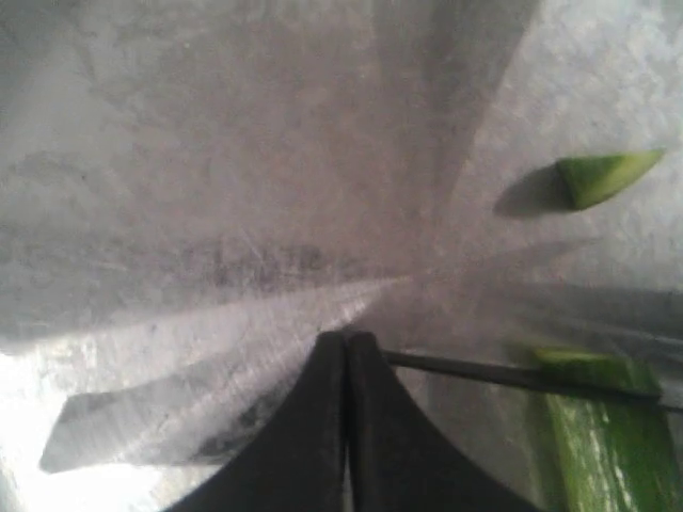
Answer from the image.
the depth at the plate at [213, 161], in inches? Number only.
5.1
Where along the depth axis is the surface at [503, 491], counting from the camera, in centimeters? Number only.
6.3
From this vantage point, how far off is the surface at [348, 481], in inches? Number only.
4.1
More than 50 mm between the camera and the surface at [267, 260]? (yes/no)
yes
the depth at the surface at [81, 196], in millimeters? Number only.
124
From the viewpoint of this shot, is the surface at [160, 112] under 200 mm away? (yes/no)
yes
